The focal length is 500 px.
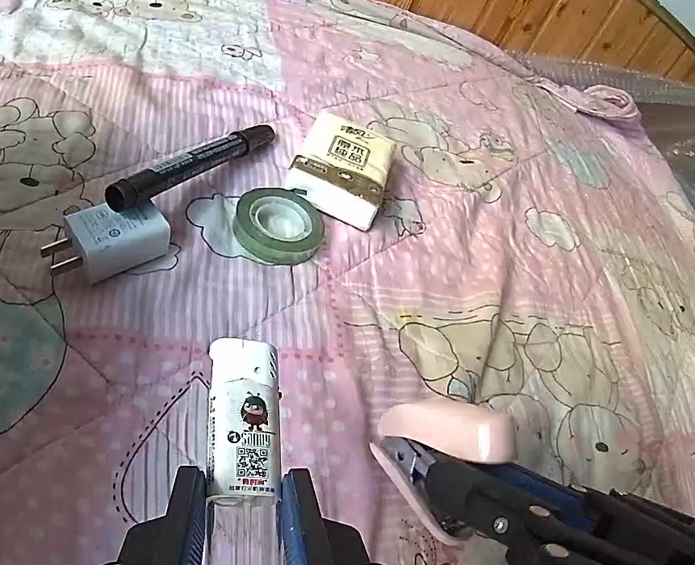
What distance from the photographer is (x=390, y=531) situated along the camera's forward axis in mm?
188

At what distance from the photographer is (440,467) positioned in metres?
0.165

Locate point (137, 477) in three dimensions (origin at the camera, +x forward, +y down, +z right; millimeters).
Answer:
(161, 71, -76)

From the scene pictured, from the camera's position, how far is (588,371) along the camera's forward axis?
30.3 centimetres

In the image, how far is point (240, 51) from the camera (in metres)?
0.370

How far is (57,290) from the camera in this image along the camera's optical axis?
0.192m

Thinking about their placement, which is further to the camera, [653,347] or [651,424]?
[653,347]

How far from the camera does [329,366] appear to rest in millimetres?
224

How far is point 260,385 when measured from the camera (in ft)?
0.430

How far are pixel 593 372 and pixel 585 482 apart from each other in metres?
0.083

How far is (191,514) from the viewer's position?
9.2 centimetres

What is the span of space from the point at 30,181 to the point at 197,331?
12.8 centimetres

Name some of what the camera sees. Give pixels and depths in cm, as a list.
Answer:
- pink cartoon-print quilt (525,259): 34.4 cm
- green tape roll (278,213): 26.4 cm
- white lighter (246,428): 12.1 cm
- black marker (194,167): 23.9 cm
- white plug charger (114,241): 19.8 cm
- tissue pack (344,169): 27.8 cm

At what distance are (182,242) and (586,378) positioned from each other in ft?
0.857

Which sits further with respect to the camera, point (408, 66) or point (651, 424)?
point (408, 66)

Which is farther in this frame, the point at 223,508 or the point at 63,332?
the point at 63,332

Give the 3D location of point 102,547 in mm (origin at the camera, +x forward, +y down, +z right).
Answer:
(140, 92, -83)

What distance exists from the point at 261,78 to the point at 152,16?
0.436 ft
